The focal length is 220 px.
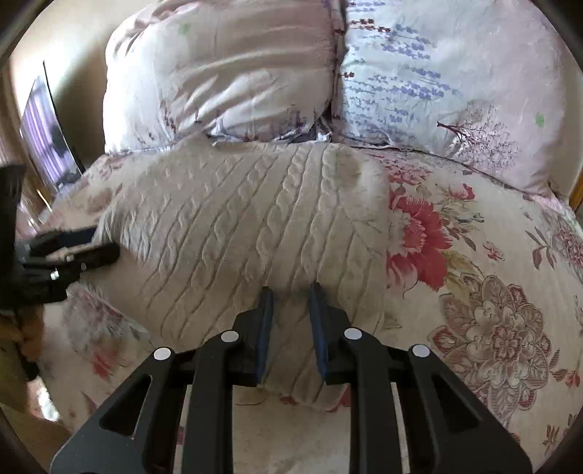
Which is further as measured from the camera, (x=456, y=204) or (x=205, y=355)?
(x=456, y=204)

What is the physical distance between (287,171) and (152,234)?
0.360 ft

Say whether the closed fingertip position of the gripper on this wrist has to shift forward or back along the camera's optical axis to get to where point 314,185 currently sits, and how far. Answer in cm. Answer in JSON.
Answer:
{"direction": "forward", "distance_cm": 2.4}

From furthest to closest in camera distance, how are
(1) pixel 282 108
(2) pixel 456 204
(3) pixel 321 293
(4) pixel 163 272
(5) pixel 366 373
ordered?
1. (1) pixel 282 108
2. (2) pixel 456 204
3. (4) pixel 163 272
4. (3) pixel 321 293
5. (5) pixel 366 373

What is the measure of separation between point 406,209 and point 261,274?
16.2 centimetres

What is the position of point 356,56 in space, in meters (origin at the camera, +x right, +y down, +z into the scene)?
(0.086, -0.235, 0.212)

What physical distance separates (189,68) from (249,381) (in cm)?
36.0

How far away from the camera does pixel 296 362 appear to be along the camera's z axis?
0.296ft

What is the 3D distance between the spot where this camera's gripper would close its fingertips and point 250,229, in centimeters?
4.8

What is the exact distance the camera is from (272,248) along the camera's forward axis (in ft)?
0.399

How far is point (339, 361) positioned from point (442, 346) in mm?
101

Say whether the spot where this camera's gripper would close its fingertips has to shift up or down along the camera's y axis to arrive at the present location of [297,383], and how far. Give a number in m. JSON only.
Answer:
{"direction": "down", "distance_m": 0.030}

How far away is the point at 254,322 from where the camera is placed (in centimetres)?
8.4

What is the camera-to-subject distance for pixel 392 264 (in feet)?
0.526

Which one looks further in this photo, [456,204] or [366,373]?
[456,204]

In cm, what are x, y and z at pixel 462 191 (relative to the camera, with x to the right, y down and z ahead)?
(21.2, -5.7, 21.3)

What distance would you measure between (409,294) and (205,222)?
0.148 metres

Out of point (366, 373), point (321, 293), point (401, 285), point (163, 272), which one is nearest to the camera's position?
point (366, 373)

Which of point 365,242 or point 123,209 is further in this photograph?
point 123,209

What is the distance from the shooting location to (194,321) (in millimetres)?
108

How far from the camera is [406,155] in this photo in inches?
10.63

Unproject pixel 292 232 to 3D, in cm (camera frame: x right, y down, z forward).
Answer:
(0.1, -0.2, 12.6)

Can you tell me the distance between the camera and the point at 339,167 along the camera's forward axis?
173mm

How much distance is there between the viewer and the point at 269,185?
15.5 centimetres

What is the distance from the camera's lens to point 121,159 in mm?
384

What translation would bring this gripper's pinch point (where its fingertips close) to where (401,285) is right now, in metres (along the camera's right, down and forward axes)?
(0.080, -0.001, 0.018)

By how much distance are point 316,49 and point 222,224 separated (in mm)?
275
